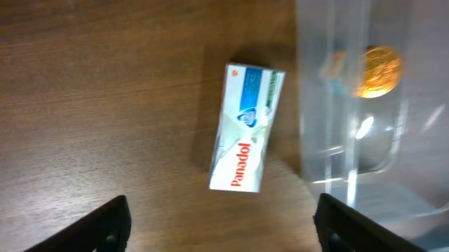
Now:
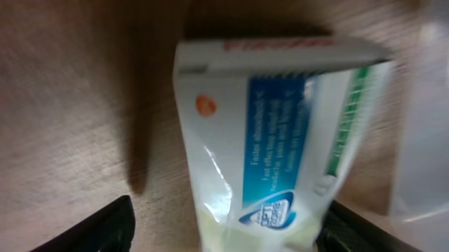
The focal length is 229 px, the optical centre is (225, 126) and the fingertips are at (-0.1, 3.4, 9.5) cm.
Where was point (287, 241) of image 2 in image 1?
[253, 135]
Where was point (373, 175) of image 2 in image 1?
[291, 145]
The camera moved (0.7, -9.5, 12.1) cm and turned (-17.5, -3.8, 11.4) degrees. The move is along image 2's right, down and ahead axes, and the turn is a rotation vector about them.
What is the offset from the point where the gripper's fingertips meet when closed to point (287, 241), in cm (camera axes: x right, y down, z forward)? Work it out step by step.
Match in image 1: (253, 135)
Lens distortion: small
With the camera's turn undone = (253, 135) rotated by (17.5, 3.8, -11.4) degrees = (264, 56)
Parallax in y = 56 - 241 = -185 px
Pixels from centre = 56 - 126 = -70 px
Depth = (focal length * move down - pixels from centre * move ahead) / parallax = (229 * (-9.5) - (-70) * 12.1) / (-185) = (-2175.5 - (-847)) / (-185) = -1328.5 / (-185) = 7.2 cm
Right of the camera = (x - centre x) * depth / focal length = (287 - 225) * 7.2 / 229 = 1.9 cm
Down from the camera = (y - centre y) * depth / focal length = (241 - 126) * 7.2 / 229 = 3.6 cm
Offset = (right, down, depth) - fingertips = (1.9, 3.6, 7.2) - (-0.1, 3.4, 9.5) = (2.0, 0.2, -2.3) cm
If I closed now, would that point be between the fingertips? maybe
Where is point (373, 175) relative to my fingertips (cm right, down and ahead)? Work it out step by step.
Match in image 1: (291, 145)
Lens distortion: small
With the camera's turn undone = (291, 145) rotated by (17.5, 3.8, -11.4) degrees = (306, 58)
Parallax in y = 58 - 175 = -117 px
Pixels from centre = 58 - 126 = -68 px
Depth = (focal length * move down - pixels from centre * move ahead) / parallax = (229 * (-9.5) - (-68) * 12.1) / (-117) = (-2175.5 - (-822.8)) / (-117) = -1352.7 / (-117) = 11.6 cm
Right of the camera = (x - centre x) * depth / focal length = (373 - 225) * 11.6 / 229 = 7.5 cm
Down from the camera = (y - centre y) * depth / focal length = (175 - 126) * 11.6 / 229 = 2.5 cm
Offset = (right, down, depth) - fingertips = (7.5, 2.5, 11.6) - (-0.1, 3.4, 9.5) = (7.6, -0.9, 2.1) cm
If I closed now, would that point be between the fingertips? no
